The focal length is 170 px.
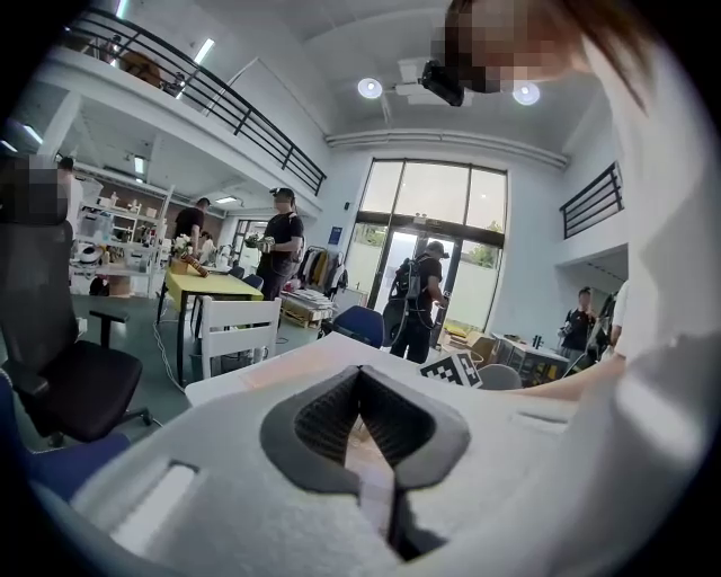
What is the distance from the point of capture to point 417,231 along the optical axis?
3709 mm

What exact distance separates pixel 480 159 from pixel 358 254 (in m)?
3.83

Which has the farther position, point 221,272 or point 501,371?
point 221,272

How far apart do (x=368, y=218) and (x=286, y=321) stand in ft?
10.21

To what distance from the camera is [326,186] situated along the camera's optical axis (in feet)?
14.52

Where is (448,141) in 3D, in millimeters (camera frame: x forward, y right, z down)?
(2988, 2070, -3350)

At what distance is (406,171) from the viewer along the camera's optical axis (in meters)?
3.91

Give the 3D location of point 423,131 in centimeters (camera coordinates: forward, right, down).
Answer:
(299.6, 145.4, -355.7)

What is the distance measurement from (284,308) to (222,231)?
19.294 ft

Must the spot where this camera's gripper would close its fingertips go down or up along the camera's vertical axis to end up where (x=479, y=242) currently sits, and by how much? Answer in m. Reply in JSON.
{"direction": "up", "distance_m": 0.959}

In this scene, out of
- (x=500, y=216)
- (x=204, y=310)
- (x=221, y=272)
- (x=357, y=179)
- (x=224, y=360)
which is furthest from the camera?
(x=357, y=179)

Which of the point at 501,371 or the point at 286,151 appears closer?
the point at 501,371

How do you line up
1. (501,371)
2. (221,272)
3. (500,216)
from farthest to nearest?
(500,216) → (221,272) → (501,371)

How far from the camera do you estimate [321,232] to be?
14.242 feet

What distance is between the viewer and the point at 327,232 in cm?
427.2

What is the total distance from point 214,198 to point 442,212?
21.309ft

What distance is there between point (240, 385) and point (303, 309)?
2.71 metres

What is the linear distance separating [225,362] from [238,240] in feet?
22.15

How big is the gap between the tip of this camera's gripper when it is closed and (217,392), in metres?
0.41

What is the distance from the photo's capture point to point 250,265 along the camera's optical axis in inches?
210.06

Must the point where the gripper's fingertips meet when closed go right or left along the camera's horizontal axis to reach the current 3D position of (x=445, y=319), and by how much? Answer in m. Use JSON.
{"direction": "right", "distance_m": 1.847}

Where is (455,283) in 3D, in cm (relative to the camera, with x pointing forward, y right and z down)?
(338.6, 206.2, -3.3)

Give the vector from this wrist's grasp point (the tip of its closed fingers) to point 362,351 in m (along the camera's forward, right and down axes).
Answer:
(0.642, 0.002, 0.251)

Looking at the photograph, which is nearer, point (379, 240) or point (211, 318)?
point (211, 318)

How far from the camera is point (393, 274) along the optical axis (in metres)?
3.92

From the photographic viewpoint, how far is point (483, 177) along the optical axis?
3.15 meters

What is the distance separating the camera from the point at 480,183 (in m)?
3.19
